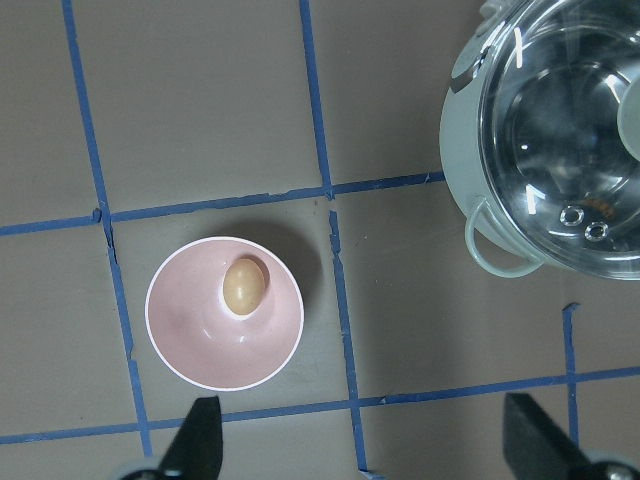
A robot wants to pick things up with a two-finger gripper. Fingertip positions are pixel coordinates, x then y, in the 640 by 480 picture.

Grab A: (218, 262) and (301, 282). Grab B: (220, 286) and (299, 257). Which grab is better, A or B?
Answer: B

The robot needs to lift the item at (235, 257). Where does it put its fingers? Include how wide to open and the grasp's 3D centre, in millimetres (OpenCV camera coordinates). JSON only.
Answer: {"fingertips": [[221, 287], [303, 263]], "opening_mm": 90, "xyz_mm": [-65, 38, 486]}

